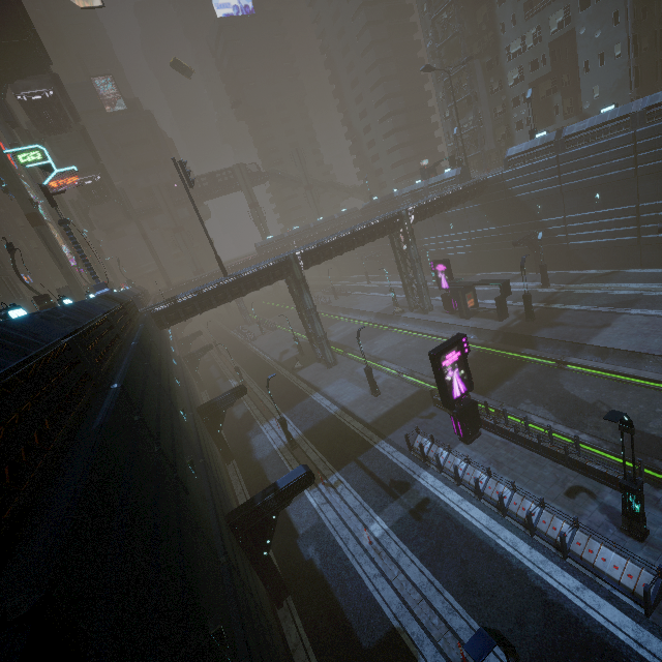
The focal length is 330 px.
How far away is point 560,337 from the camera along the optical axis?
81.9 feet

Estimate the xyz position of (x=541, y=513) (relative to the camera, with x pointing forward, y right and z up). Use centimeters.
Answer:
(1300, 827, -717)

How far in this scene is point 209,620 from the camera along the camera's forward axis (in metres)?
6.43

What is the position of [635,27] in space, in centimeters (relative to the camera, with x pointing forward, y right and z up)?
(3506, 3227, 3216)

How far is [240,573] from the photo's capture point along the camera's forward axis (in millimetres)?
10227

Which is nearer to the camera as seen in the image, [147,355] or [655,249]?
[147,355]

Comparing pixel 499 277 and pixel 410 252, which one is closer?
pixel 410 252

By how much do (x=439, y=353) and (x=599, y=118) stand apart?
2987 centimetres

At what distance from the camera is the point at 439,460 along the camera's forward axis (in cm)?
1697

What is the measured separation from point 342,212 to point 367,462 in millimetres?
59823

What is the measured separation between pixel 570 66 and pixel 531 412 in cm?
4890

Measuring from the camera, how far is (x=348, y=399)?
88.9ft

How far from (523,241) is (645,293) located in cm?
1256

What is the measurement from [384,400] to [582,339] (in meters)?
14.8

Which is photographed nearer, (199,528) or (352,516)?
(199,528)

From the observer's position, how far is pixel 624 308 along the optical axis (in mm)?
25625

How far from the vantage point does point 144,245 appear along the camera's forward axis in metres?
78.3

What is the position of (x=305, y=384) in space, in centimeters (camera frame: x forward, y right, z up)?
(3244, -248, -522)

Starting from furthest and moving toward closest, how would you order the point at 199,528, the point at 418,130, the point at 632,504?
the point at 418,130, the point at 632,504, the point at 199,528

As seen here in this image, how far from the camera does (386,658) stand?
11.1 metres

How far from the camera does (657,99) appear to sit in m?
25.8

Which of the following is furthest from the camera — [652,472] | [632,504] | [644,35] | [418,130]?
[418,130]

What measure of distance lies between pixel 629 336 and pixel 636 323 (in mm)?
2094
